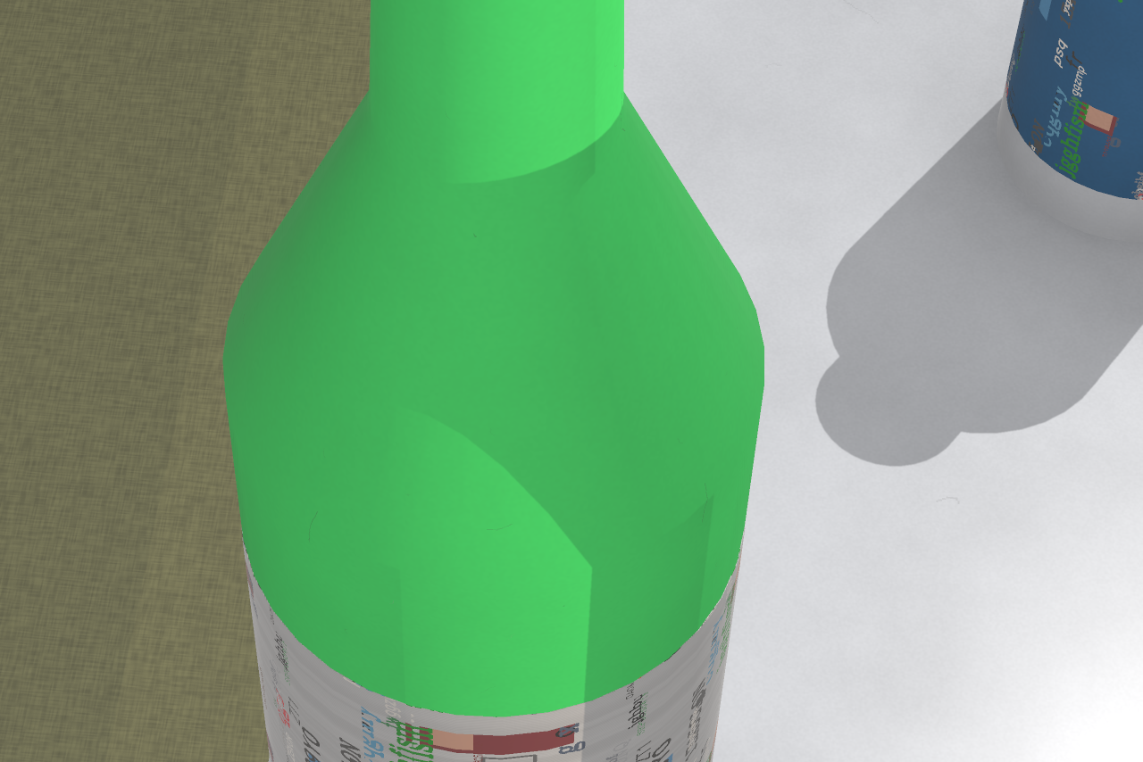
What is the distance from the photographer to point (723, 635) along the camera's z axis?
1.407ft

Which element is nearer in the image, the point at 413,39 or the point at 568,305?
the point at 413,39

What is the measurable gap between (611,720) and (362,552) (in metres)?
0.057

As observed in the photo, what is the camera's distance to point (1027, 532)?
60.1 centimetres

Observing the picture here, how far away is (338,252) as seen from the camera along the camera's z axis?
1.174ft

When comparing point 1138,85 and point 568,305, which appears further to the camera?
point 1138,85

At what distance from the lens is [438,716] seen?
401 millimetres

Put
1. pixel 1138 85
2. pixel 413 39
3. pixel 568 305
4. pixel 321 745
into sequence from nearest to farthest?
pixel 413 39, pixel 568 305, pixel 321 745, pixel 1138 85

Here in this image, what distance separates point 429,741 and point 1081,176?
0.285 meters

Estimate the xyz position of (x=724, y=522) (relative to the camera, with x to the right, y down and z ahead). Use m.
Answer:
(0.021, 0.020, 0.393)

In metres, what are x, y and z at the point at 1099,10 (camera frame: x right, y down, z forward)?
(0.113, -0.079, 0.598)

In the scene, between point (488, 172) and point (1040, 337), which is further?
point (1040, 337)

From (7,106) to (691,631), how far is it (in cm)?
151.4

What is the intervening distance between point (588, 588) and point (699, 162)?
0.296m

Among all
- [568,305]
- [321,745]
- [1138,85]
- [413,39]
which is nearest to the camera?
[413,39]

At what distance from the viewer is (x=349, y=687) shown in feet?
1.327

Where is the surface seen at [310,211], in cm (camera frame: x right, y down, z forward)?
(-3.4, -2.2, 36.6)

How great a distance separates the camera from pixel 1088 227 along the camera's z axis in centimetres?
64.8

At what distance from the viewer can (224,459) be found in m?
1.691

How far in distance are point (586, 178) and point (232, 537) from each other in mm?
1334

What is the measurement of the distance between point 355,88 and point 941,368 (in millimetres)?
1280

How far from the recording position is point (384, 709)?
0.404 metres

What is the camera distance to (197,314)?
5.760 feet
